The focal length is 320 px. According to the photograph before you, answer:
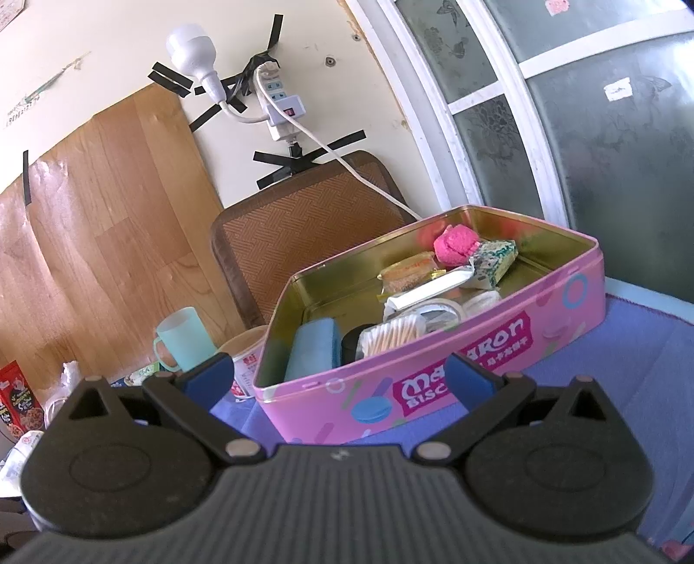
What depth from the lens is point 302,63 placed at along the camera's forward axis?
22.19 inches

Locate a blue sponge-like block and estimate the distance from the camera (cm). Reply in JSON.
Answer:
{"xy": [312, 349], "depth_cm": 31.1}

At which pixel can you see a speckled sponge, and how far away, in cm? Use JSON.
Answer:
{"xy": [494, 255], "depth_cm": 36.0}

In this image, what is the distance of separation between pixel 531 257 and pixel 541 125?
191 millimetres

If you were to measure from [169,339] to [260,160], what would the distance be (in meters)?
0.367

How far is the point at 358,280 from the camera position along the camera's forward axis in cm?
52.0

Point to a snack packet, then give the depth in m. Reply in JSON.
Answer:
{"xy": [410, 270], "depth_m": 0.434}

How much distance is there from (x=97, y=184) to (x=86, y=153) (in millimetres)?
76

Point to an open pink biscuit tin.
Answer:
(437, 381)

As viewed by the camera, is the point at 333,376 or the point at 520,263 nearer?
the point at 333,376

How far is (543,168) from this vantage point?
0.369m

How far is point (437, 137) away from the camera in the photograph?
615 millimetres

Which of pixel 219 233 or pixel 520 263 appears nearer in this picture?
pixel 520 263

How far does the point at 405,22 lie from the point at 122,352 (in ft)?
3.022

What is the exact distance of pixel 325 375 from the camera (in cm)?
20.7

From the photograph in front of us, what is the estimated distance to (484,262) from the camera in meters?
0.359

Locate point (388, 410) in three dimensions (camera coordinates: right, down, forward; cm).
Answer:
(3.6, 9.8, 21.7)

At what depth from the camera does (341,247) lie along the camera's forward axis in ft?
1.992

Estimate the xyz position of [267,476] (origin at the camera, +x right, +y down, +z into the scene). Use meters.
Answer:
(-0.012, 0.033, 0.044)

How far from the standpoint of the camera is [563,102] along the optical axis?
291 mm

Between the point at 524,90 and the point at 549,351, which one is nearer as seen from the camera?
the point at 549,351
